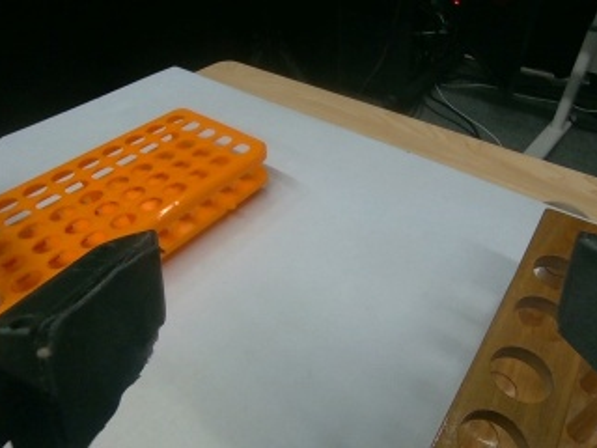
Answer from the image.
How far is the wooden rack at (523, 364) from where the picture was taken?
15.4 centimetres

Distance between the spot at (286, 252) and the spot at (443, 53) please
179.1 centimetres

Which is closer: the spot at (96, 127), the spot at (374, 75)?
the spot at (96, 127)

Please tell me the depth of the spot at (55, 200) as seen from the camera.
31.5 centimetres

